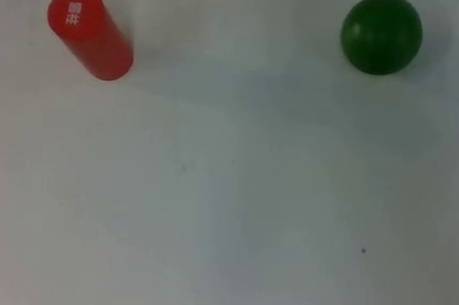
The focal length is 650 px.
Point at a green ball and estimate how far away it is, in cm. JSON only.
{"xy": [381, 33], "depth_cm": 35.0}
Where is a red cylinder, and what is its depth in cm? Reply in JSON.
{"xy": [89, 33], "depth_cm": 33.3}
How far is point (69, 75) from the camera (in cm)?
39.0
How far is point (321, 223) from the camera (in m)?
0.37
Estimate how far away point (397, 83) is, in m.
0.38
